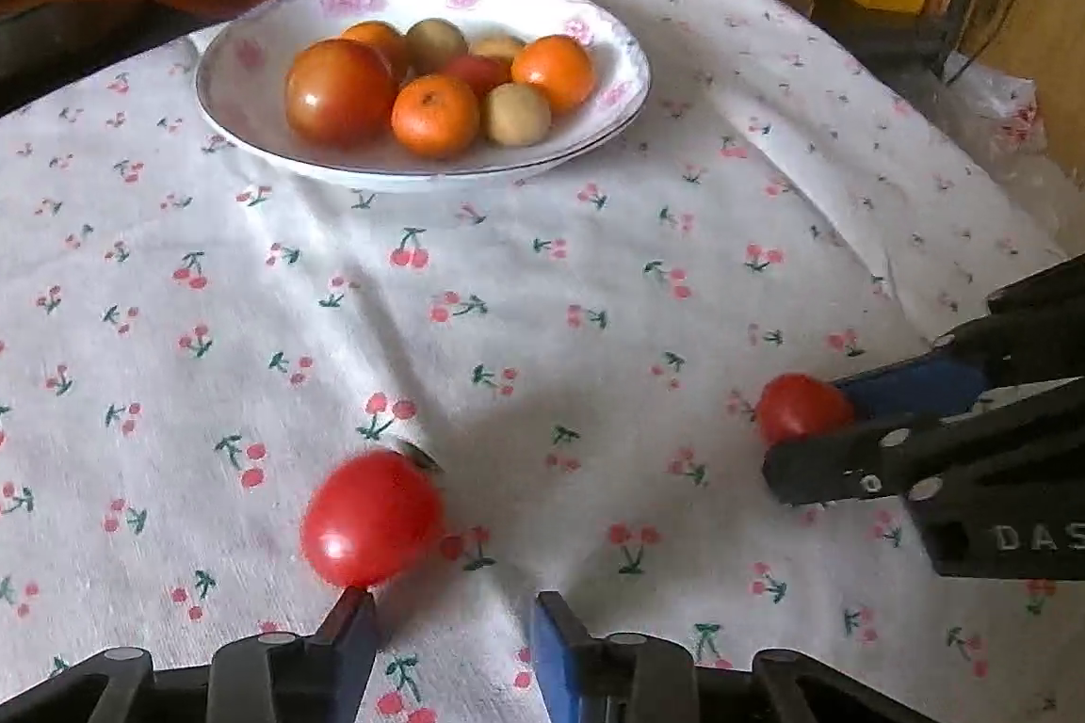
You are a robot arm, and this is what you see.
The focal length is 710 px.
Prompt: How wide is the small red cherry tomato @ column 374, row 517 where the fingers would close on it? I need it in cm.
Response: Approx. 3.6 centimeters.

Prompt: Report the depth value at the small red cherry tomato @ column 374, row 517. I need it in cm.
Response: Approx. 16.0 centimeters.

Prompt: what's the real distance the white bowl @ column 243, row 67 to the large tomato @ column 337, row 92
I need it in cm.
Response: Approx. 7.1 centimeters.

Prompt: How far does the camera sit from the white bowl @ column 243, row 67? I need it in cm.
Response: Approx. 26.4 centimeters.

